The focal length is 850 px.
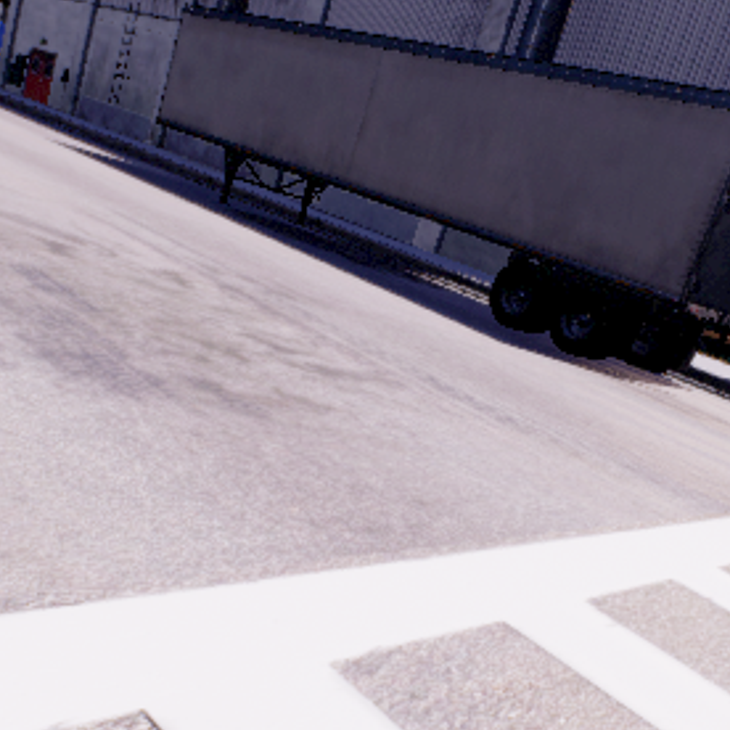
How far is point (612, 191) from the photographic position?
1225cm

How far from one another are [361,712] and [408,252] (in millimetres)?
18845

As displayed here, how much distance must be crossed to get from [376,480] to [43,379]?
5.19ft

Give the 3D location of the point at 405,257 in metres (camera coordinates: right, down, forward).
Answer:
(1.03, -2.37, 19.56)

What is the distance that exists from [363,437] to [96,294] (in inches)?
99.3

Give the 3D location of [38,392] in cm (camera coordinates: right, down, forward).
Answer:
(-139, 14, 384)

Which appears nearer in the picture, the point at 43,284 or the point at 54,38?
the point at 43,284

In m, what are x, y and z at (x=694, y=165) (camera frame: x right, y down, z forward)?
(4.51, -2.69, 11.34)

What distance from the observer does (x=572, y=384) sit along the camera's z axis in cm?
938

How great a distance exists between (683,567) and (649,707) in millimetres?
1691

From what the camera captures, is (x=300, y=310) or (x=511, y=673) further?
(x=300, y=310)

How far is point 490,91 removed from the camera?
14.2 meters

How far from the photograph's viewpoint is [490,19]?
79.4ft

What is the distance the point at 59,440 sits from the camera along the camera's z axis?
3.37m

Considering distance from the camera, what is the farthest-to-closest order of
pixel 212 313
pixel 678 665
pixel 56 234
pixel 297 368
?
1. pixel 56 234
2. pixel 212 313
3. pixel 297 368
4. pixel 678 665

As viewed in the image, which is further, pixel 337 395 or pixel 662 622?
pixel 337 395

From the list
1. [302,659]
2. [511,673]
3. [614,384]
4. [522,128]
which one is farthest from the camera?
[522,128]

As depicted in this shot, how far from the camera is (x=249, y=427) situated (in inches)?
167

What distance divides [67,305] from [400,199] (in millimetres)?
10547

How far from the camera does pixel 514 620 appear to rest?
2.95 metres

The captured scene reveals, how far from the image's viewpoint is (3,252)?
6612 millimetres

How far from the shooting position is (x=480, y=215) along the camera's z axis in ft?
46.2

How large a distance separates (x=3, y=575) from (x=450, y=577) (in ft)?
5.07
